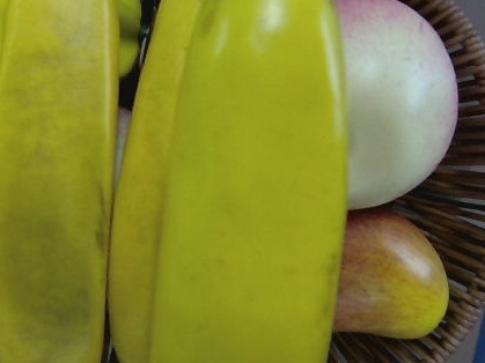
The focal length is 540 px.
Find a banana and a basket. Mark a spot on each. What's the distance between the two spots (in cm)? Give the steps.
Banana: at (255, 210), depth ≈ 10.7 cm
Basket: at (463, 206), depth ≈ 23.5 cm
Offset across the image ≈ 11.2 cm
Depth offset = 23.5 - 10.7 = 12.8 cm
Total distance = sqrt(offset across the image^2 + depth offset^2) = sqrt(11.2^2 + 12.8^2) = 17.0 cm
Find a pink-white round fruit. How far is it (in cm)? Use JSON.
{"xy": [401, 81], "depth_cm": 17.6}
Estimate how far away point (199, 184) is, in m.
0.111
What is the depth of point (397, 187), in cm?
18.7
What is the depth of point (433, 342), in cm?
23.0
